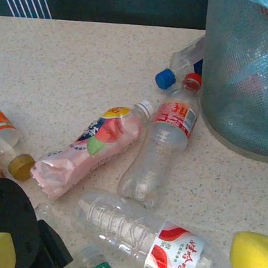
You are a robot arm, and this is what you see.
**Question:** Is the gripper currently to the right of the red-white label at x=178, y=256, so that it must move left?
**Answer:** nope

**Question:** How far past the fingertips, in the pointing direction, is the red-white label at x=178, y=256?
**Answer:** It's 5.3 inches.

